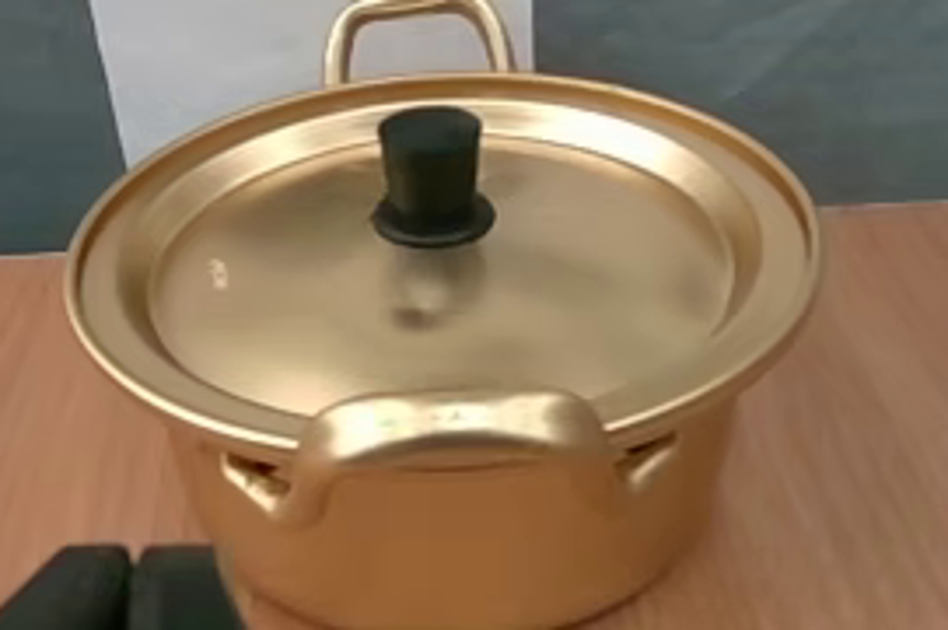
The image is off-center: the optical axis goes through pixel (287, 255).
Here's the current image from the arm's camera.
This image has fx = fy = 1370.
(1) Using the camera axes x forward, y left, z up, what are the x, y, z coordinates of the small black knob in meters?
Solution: (0.295, -0.031, 0.024)
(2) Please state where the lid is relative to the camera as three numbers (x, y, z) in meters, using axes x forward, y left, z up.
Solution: (0.315, -0.049, 0.007)
